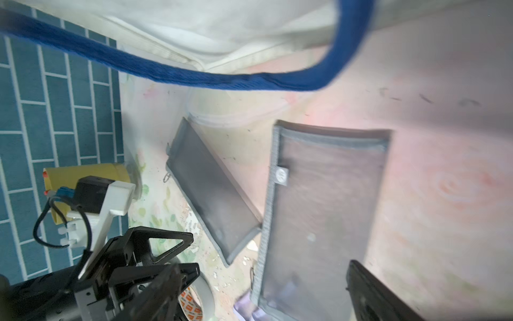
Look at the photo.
camera-to-smaller grey pouch located at (214, 189) distance (centimetres): 30.8
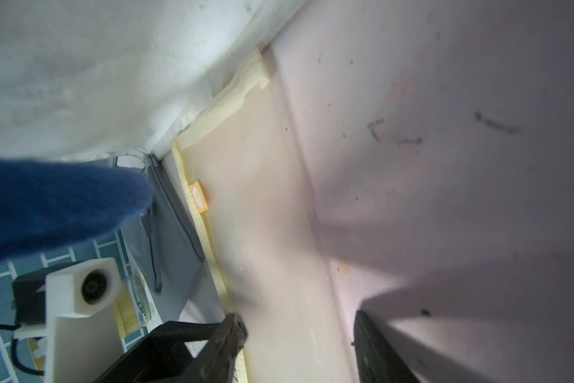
camera-to-pouch located at (273, 232) distance (centimetres): 11.7
